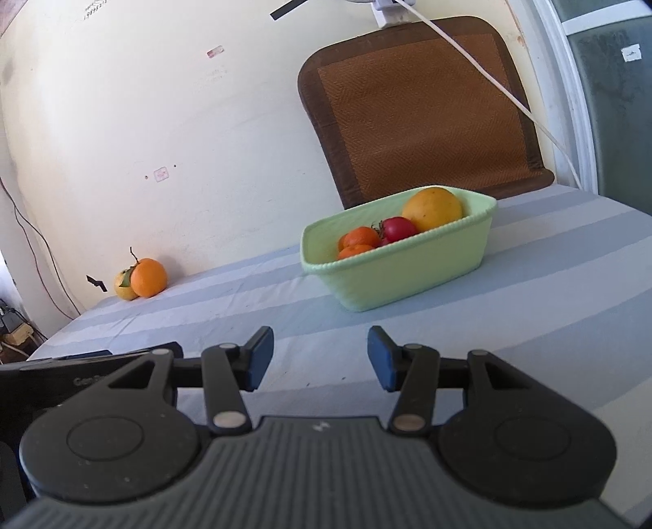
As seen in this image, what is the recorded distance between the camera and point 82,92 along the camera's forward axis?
0.464m

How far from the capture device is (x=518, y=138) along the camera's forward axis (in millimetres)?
421

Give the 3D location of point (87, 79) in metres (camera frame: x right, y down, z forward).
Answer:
(-0.536, -0.424, 0.450)

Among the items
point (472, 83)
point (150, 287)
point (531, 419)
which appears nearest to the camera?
point (531, 419)

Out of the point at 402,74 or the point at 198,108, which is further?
the point at 198,108

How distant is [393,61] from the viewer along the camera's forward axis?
0.392 metres

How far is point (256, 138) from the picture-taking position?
19.47 inches

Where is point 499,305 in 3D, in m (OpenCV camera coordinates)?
(0.128, 0.031, 0.186)

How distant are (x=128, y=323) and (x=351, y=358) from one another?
1.346ft

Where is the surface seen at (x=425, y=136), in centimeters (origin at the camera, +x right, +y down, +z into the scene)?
(17.4, -20.3, 44.3)

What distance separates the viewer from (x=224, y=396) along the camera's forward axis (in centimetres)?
6.6

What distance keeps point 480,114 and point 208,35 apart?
1.653ft

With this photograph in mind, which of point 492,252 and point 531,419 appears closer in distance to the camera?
point 531,419

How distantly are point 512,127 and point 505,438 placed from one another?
0.549 metres

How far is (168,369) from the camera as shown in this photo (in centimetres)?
7.6

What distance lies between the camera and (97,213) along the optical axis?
589mm

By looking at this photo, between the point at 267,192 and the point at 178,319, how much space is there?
0.276 meters

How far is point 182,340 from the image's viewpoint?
12.13 inches

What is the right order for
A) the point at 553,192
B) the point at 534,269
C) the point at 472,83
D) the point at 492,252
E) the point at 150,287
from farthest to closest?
the point at 150,287 → the point at 472,83 → the point at 553,192 → the point at 492,252 → the point at 534,269

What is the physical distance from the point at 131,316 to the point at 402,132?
560 millimetres

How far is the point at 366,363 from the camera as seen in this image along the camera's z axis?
0.189 m

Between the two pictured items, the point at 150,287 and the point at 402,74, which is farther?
the point at 150,287

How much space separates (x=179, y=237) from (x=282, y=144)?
290mm
